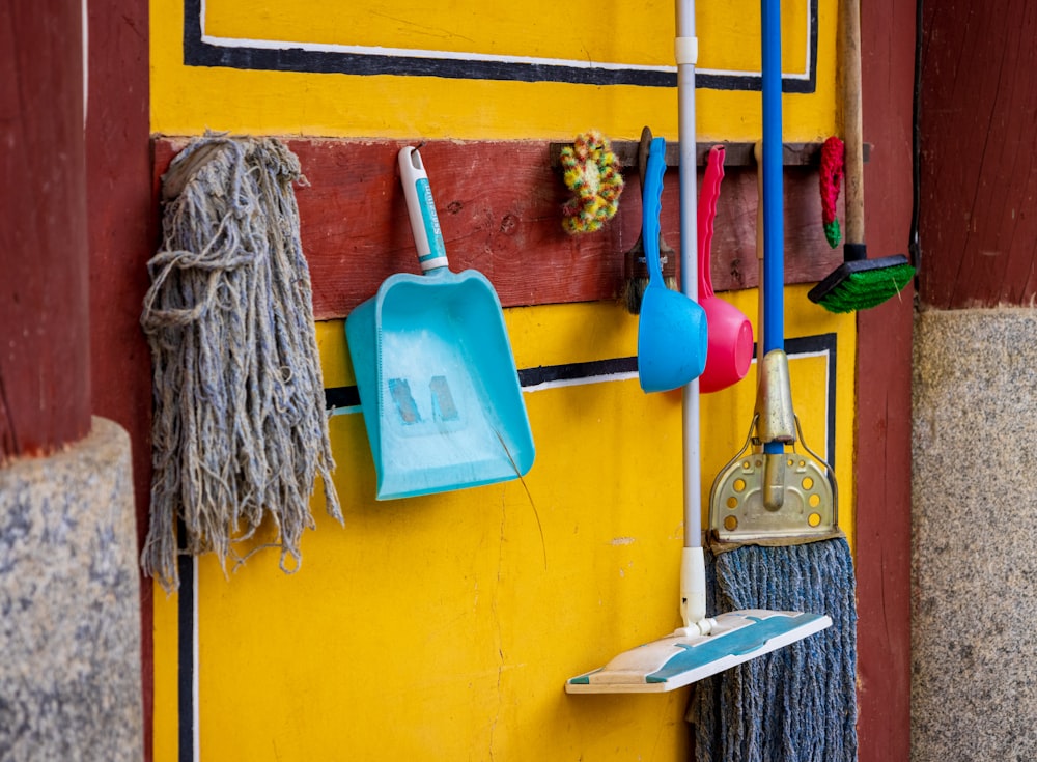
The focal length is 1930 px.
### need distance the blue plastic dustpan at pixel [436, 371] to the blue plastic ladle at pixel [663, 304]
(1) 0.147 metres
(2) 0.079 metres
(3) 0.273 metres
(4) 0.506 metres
3

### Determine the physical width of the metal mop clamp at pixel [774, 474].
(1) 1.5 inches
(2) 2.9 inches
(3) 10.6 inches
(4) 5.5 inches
4

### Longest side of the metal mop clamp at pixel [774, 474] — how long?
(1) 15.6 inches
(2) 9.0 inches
2

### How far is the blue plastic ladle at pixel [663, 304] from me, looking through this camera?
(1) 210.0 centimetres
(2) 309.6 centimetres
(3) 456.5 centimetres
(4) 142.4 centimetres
1

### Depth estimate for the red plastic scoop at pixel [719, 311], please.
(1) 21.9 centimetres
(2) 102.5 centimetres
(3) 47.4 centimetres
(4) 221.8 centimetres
4

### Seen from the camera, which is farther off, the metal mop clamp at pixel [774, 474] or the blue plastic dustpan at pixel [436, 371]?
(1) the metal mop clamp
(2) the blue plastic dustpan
1

